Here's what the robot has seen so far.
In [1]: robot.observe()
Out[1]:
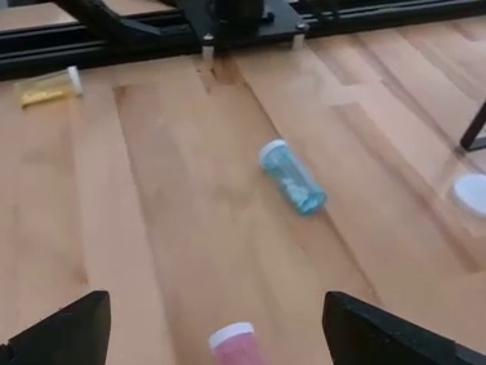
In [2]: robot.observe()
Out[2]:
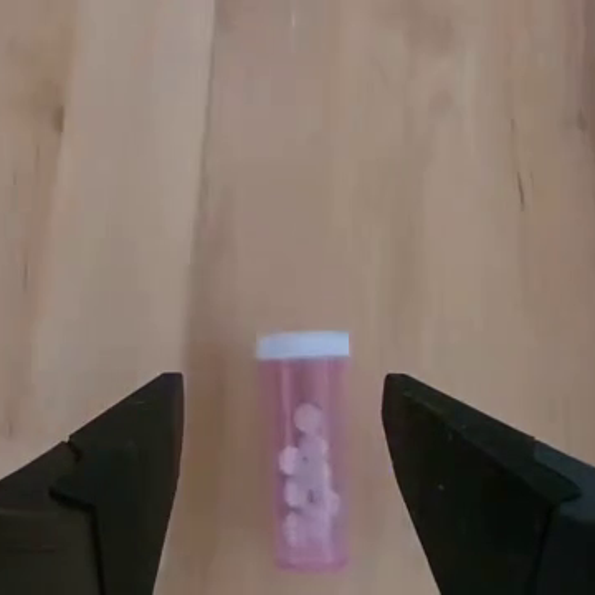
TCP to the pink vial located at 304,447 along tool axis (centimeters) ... 4.0
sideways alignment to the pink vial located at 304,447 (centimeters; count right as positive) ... +0.8
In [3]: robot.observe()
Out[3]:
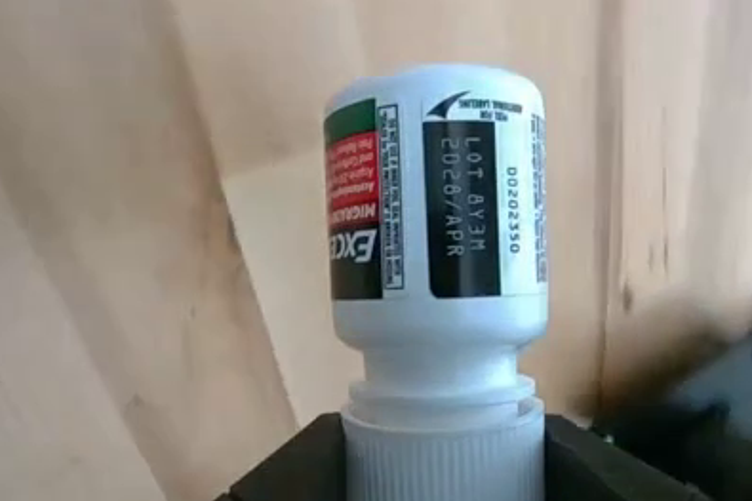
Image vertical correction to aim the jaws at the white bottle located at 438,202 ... up
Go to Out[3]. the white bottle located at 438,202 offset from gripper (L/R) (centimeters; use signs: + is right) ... -0.4
